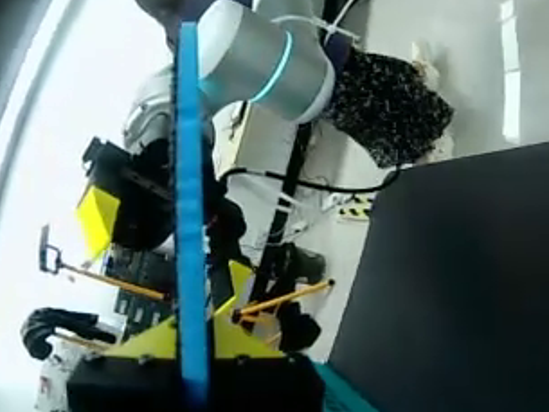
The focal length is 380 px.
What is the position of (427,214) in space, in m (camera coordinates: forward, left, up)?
(0.595, -0.256, -0.017)

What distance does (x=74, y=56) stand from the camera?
109.25 inches

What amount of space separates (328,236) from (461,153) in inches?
49.19

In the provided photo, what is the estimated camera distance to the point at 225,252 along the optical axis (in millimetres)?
278

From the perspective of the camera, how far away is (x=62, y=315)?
220.7cm

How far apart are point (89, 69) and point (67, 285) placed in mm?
1891

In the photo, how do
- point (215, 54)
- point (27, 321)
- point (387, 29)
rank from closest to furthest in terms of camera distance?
point (215, 54) < point (27, 321) < point (387, 29)

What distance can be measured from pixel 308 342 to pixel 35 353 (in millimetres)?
1818

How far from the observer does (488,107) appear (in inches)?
55.75

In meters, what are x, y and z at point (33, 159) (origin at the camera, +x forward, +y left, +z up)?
(2.715, 2.016, 0.386)

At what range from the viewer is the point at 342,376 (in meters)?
0.66

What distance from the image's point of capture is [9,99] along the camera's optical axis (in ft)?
7.63

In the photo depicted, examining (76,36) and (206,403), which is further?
(76,36)

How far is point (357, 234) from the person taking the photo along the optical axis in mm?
2284

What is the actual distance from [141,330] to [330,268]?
1448mm

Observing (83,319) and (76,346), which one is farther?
(76,346)

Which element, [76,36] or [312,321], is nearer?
[312,321]

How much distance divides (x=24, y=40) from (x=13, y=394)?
3.32m

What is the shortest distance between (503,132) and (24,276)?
137.52 inches

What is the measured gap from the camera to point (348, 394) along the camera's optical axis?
22.72 inches

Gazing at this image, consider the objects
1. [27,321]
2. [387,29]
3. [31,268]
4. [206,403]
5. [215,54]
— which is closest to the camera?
[206,403]

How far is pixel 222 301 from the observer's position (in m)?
0.25

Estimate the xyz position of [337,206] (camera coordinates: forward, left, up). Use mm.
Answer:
(2642, -445, -2)
